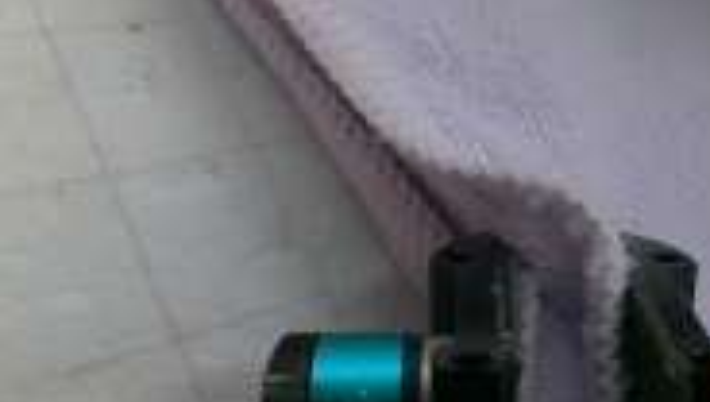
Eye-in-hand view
- For this image, determine the depth of point x=449, y=388.
A. 13.7 centimeters B. 27.1 centimeters C. 6.9 centimeters D. 3.5 centimeters
- C. 6.9 centimeters
- Camera distance of point x=708, y=365?
A. 6.9 centimeters B. 10.1 centimeters
- A. 6.9 centimeters
- Camera distance of point x=700, y=287?
A. 23.6 centimeters B. 5.6 centimeters C. 2.8 centimeters D. 11.5 centimeters
- D. 11.5 centimeters
- Need depth of point x=692, y=338 from the camera.
A. 4.4 centimeters B. 7.2 centimeters
- B. 7.2 centimeters
- Using depth, how far is point x=484, y=1 from point x=252, y=129?
A. 4.3 centimeters B. 9.4 centimeters
- A. 4.3 centimeters
- What's the distance to point x=252, y=129 from the camera position?
A. 11.9 centimeters B. 22.6 centimeters
- A. 11.9 centimeters
- I'd like the distance from the camera to point x=160, y=121.
A. 11.6 centimeters B. 54.7 centimeters C. 5.4 centimeters D. 25.2 centimeters
- A. 11.6 centimeters
- Estimate the camera's range to point x=484, y=1.
A. 3.6 centimeters B. 13.3 centimeters C. 8.7 centimeters D. 5.6 centimeters
- B. 13.3 centimeters
